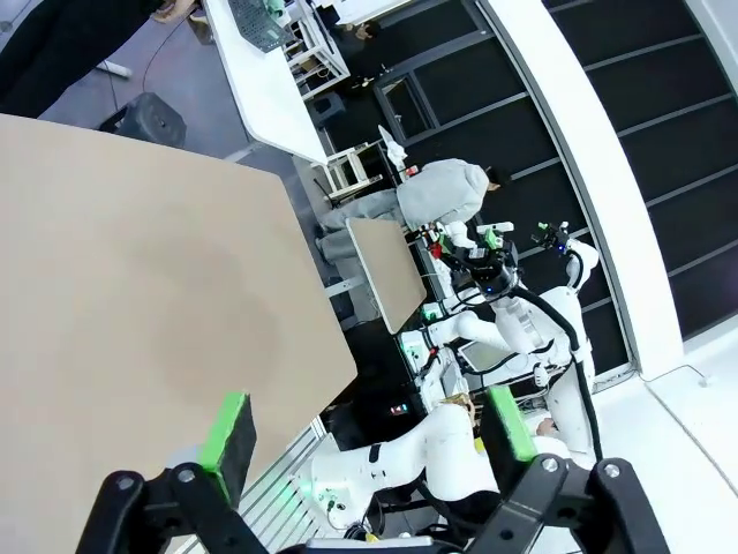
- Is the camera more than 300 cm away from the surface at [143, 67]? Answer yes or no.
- No.
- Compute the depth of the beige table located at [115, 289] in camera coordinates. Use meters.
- Estimated at 0.490 m.
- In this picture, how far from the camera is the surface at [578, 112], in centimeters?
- 390.0 cm.
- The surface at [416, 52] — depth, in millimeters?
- That's 4448 mm.
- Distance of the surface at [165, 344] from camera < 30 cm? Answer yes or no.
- No.
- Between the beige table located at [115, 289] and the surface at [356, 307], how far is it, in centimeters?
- Around 278.1 cm.
